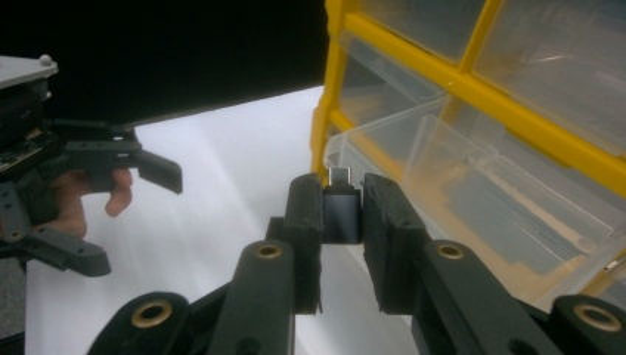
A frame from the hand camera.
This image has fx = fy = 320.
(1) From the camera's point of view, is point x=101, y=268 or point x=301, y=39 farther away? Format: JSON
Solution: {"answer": "point x=301, y=39"}
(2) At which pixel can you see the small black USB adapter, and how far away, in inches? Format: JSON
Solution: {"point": [341, 212], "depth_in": 4}
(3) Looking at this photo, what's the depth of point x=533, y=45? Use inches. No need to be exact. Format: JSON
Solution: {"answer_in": 7}
